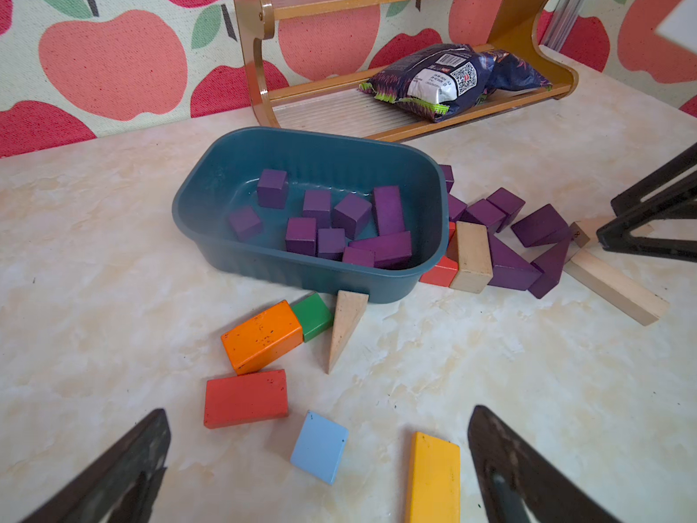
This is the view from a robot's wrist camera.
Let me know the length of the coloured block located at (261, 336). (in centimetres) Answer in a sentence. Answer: Physically, the coloured block located at (261, 336) is about 6 cm in length.
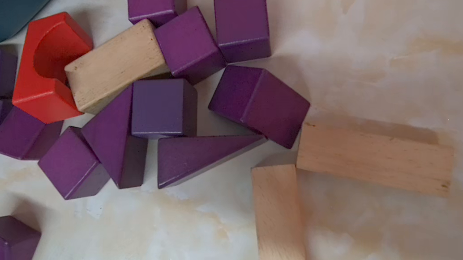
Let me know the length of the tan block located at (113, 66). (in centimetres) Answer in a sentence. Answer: Physically, the tan block located at (113, 66) is about 6 cm in length.
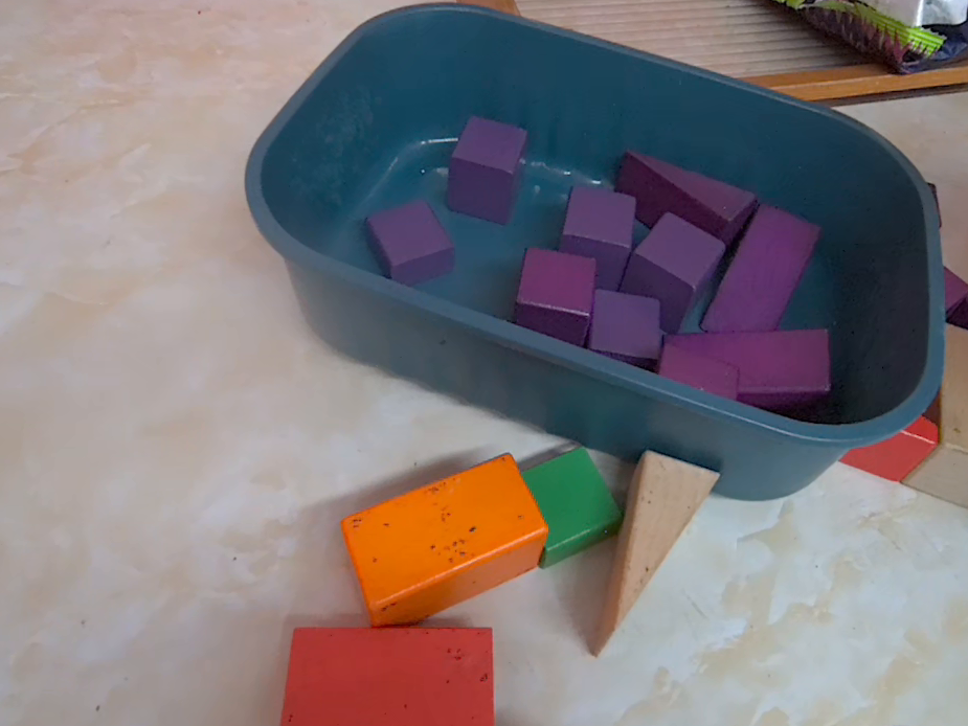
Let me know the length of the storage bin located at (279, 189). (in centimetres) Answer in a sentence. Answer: Physically, the storage bin located at (279, 189) is about 23 cm in length.
